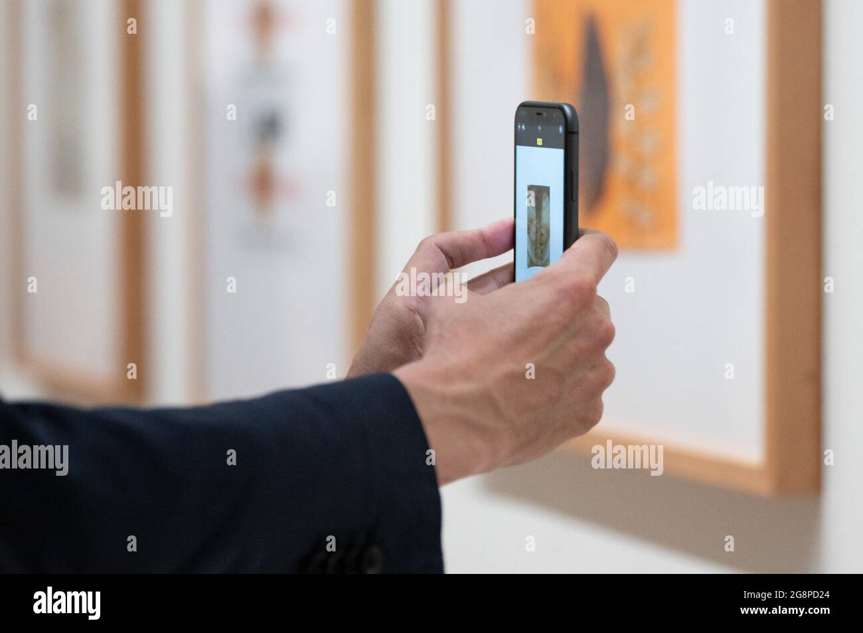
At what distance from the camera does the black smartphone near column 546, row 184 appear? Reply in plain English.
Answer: Around 1.098 meters.
